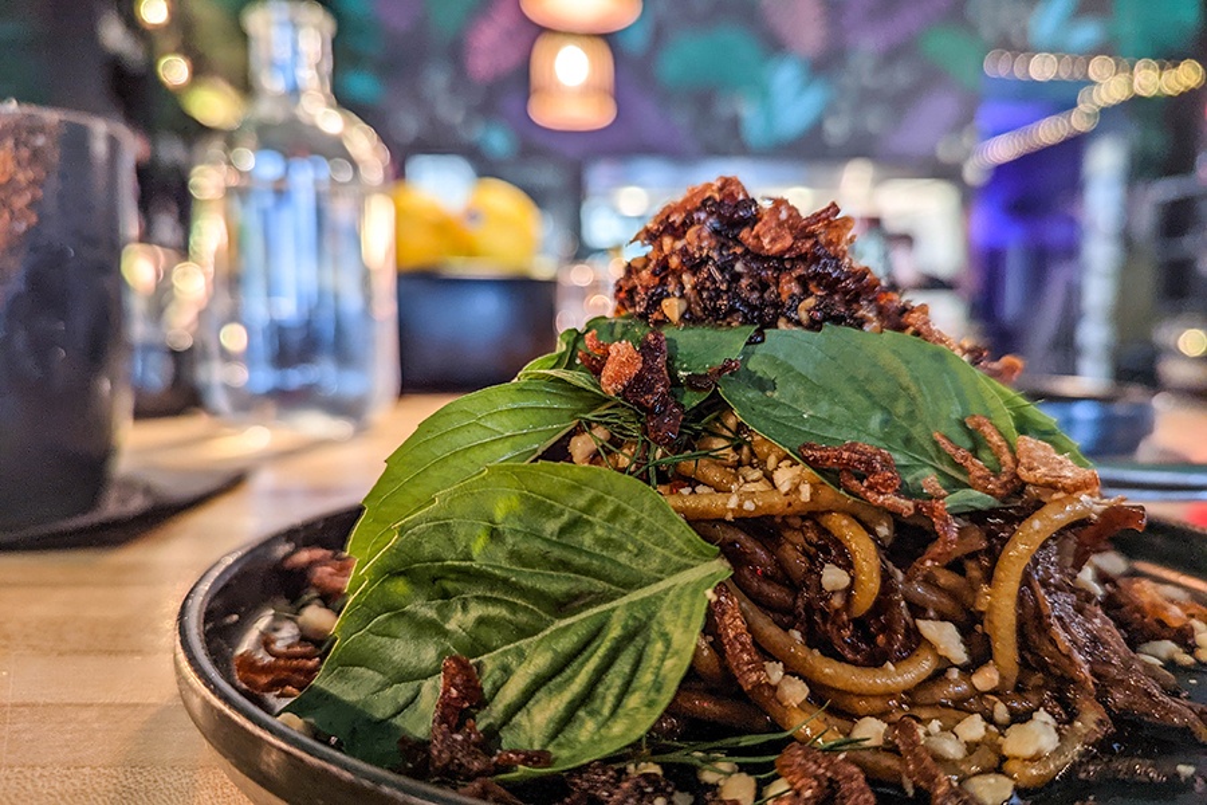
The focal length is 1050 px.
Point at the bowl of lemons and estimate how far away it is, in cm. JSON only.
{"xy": [471, 287], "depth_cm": 81.9}
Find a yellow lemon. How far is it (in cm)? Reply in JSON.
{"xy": [503, 224], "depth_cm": 87.0}
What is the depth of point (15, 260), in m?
0.380
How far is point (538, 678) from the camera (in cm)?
25.8
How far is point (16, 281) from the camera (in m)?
0.383
